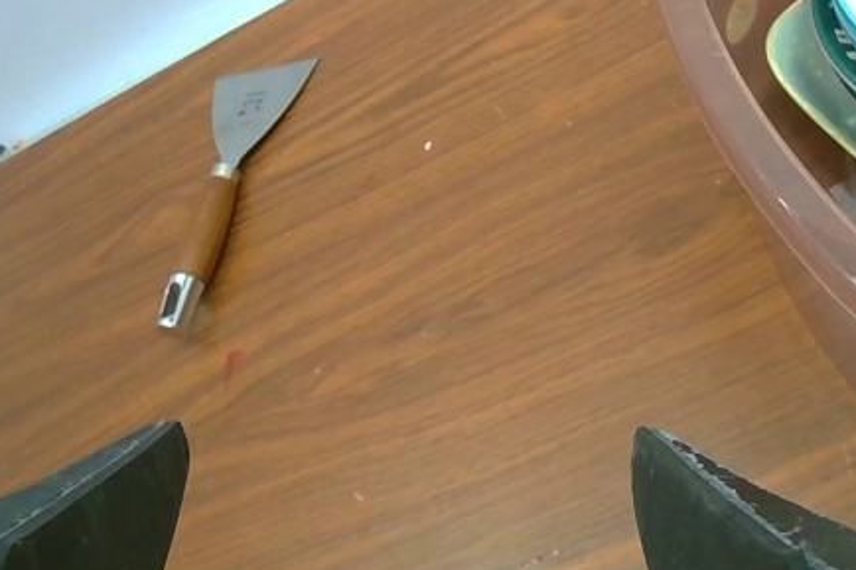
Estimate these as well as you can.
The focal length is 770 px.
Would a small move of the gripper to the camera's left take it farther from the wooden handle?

no

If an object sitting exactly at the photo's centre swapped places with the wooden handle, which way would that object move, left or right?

left

